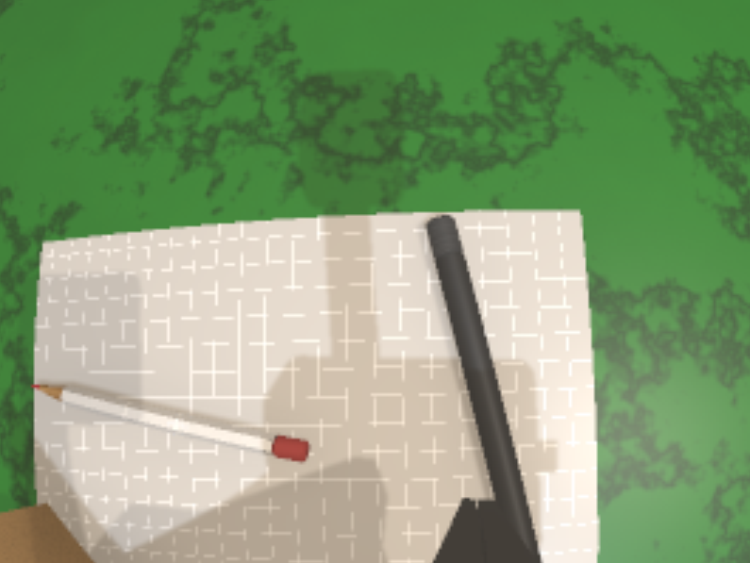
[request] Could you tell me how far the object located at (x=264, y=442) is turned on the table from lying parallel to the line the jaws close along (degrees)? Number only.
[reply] 8
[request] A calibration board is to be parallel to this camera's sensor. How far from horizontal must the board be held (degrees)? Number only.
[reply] 13
